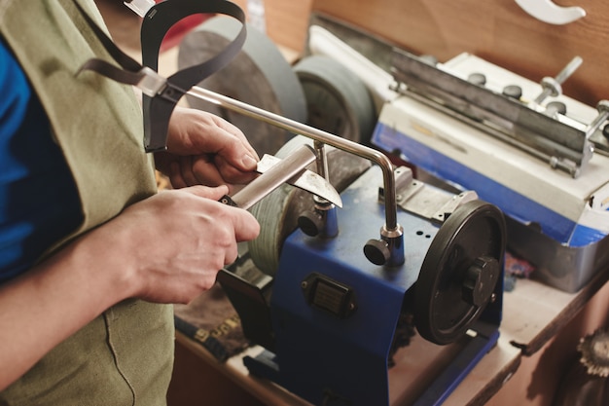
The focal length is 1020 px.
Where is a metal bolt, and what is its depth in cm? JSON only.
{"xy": [557, 81], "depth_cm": 142.6}
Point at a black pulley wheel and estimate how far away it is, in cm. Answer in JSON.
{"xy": [459, 272], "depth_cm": 113.8}
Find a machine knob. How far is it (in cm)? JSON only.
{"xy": [481, 280], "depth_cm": 111.9}
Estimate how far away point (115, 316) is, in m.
0.989
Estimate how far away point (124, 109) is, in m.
0.934
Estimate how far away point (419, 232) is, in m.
1.186
